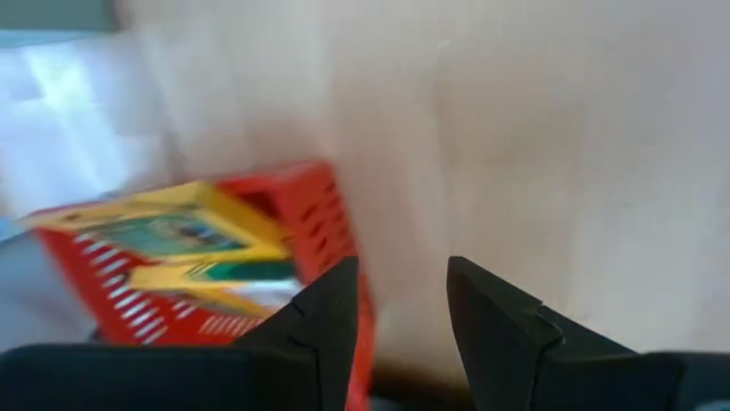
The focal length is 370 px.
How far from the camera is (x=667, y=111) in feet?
0.378

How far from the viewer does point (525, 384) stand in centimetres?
6.3

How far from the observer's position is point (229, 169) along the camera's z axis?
190 mm

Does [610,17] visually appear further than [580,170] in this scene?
No

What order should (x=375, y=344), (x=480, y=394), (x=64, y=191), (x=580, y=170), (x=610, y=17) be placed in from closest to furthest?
(x=480, y=394) → (x=610, y=17) → (x=580, y=170) → (x=375, y=344) → (x=64, y=191)

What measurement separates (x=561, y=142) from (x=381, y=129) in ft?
0.221

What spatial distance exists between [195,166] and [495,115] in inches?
6.03

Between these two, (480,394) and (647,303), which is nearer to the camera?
(480,394)

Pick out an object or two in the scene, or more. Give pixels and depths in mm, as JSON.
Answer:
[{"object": "red basket", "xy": [325, 211], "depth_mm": 157}]

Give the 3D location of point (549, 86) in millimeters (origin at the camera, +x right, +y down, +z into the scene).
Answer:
(61, -41, 123)

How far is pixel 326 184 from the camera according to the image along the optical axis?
0.161 metres

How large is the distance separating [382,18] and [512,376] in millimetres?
120

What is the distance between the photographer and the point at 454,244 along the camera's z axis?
0.538ft

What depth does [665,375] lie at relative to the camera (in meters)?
0.037

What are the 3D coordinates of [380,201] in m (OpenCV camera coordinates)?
(0.005, -0.003, 0.167)

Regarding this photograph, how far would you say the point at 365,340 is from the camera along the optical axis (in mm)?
185

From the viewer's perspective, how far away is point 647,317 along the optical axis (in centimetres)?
14.8

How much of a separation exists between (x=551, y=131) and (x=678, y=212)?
52 mm
